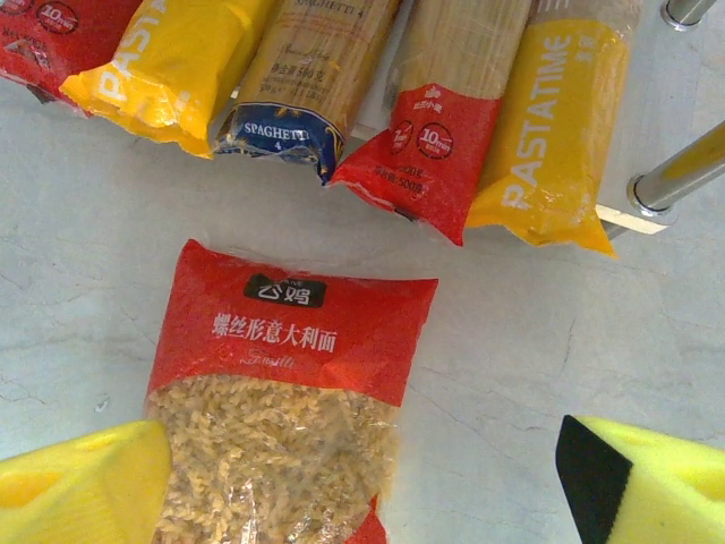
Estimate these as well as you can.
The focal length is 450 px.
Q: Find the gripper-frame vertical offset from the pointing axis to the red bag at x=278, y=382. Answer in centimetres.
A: down 10.1
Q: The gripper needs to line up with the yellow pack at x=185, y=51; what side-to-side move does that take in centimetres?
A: left 10.2
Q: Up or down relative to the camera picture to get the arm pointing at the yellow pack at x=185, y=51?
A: up
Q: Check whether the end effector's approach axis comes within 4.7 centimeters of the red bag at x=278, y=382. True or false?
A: false
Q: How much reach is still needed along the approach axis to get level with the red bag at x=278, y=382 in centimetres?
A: 13.9
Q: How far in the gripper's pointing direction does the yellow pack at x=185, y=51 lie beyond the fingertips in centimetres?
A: 21.7
